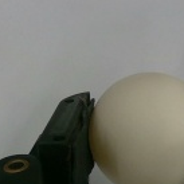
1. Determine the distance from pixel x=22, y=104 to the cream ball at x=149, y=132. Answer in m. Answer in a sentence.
From pixel x=22, y=104 to the cream ball at x=149, y=132 it is 0.122 m.
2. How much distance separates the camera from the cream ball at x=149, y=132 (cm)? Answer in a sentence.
In this image, the depth of the cream ball at x=149, y=132 is roughly 7.0 cm.
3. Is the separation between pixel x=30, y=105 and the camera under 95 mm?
no
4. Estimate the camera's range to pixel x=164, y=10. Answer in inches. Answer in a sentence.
Pixel x=164, y=10 sits 8.4 in from the camera.
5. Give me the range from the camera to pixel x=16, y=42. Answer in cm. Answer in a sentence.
Looking through the camera, pixel x=16, y=42 is about 20.6 cm away.
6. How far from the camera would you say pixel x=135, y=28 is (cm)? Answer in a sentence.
From the viewpoint of this photo, pixel x=135, y=28 is 20.6 cm away.
